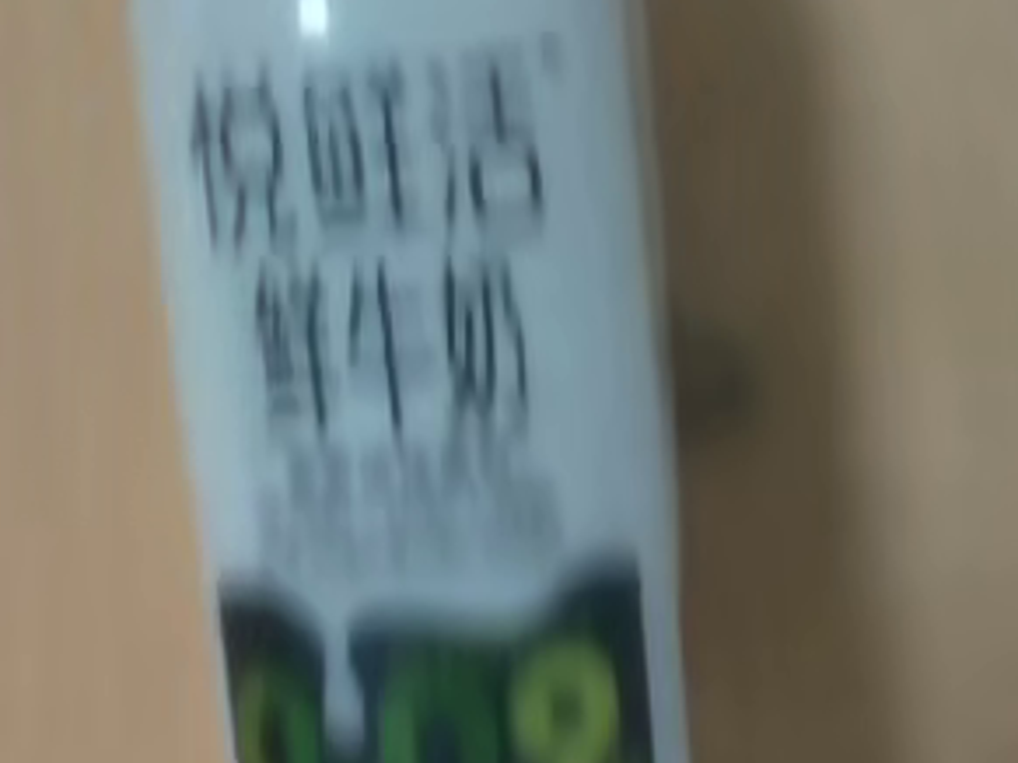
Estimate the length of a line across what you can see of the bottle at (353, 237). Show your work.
Physical size ≈ 5.1 cm
Edges: (161, 256), (655, 208)
Size in pixels = √((655 - 161)² + (256 - 208)²) = 496 px
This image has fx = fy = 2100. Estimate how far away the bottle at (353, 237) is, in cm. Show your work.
Depth = focal length · physical size / size in pixels = 2100 · 5.1 / 496 = 21.6 cm
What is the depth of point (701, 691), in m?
0.273
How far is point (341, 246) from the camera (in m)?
0.206
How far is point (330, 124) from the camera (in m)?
0.203
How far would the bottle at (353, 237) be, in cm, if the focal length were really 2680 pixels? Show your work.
Depth = focal length · physical size / size in pixels = 2680 · 5.1 / 496 = 27.6 cm
